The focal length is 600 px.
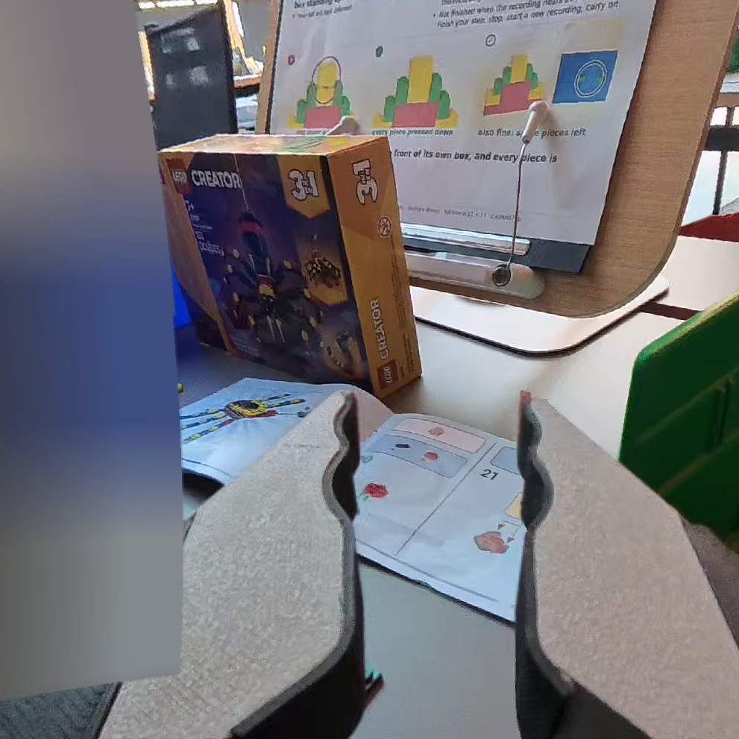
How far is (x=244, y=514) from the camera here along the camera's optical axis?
0.313 ft

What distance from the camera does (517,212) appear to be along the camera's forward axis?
1.068ft

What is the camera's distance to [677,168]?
288 mm

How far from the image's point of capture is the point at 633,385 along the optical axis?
0.165 m

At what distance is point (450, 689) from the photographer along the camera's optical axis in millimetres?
188

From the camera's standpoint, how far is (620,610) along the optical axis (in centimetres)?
7.1

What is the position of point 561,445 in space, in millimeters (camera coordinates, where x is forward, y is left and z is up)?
(108, -36, -15)

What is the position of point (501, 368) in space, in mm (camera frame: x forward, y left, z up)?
(386, -88, -2)

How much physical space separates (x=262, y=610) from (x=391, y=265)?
295mm

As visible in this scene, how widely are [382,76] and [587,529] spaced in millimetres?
394

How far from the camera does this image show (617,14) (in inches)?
12.34

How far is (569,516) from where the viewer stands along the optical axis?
0.293 feet

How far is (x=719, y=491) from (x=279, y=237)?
10.55 inches

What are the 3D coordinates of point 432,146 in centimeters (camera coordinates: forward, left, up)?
(39.0, -4.3, 13.2)

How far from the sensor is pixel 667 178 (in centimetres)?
29.1
